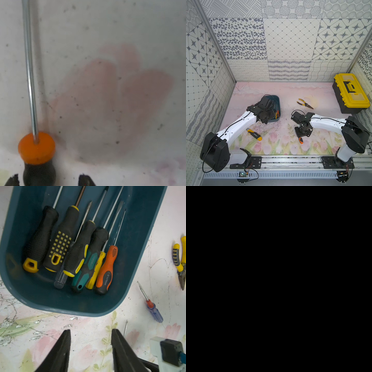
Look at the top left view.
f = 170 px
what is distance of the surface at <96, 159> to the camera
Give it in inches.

roughly 4.4in

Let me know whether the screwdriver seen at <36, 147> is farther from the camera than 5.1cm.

yes

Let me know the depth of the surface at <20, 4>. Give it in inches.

roughly 2.6in

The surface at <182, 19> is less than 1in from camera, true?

no

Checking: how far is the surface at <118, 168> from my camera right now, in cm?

roughly 11.6cm

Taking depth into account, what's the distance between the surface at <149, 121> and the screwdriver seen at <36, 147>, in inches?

roughly 2.4in

